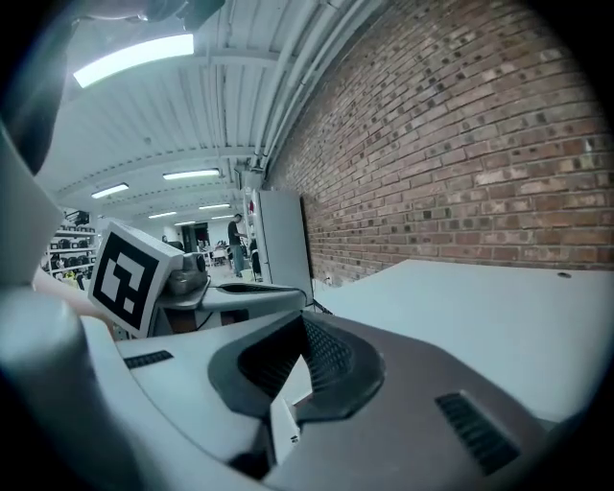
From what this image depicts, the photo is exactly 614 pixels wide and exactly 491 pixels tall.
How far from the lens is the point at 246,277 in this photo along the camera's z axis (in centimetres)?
332.6

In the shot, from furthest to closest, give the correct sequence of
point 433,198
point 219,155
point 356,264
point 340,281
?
point 219,155 > point 340,281 > point 356,264 > point 433,198

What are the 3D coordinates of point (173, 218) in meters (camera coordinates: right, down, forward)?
(-3.942, -0.698, 3.499)

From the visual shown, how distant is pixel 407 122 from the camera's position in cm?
54.0

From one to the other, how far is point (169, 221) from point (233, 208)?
2.117 m

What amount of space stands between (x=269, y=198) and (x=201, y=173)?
2132mm

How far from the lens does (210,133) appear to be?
193.9cm

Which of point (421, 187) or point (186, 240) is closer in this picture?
point (421, 187)

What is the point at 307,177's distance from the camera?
5.412ft

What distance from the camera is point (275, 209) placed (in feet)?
5.433

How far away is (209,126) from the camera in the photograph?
1760 mm

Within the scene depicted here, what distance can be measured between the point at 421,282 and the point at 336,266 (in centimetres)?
98.7

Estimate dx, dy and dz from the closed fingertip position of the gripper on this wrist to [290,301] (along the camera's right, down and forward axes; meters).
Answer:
(-0.006, 0.006, 0.028)

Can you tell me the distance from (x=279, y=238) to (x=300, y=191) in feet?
2.293

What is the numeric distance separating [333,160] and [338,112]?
0.423 metres

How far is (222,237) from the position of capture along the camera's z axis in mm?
3935

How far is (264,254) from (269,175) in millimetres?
2554

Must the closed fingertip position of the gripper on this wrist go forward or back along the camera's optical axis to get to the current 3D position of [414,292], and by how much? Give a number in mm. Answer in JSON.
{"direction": "forward", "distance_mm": 259}

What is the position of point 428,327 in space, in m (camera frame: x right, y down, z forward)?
(0.255, 0.177, 0.217)

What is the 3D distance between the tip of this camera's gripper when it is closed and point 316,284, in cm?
179.4

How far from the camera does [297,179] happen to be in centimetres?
189.5

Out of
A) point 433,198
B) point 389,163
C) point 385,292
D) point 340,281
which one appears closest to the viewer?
point 385,292

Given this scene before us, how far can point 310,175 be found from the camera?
5.181ft

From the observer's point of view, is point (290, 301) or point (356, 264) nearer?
point (290, 301)

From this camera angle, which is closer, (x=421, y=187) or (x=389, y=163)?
(x=421, y=187)

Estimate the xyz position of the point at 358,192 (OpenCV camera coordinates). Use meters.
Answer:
(0.397, -0.356, 0.989)

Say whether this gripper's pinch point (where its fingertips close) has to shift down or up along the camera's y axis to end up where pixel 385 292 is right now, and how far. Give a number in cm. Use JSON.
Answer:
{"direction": "down", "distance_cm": 11.3}
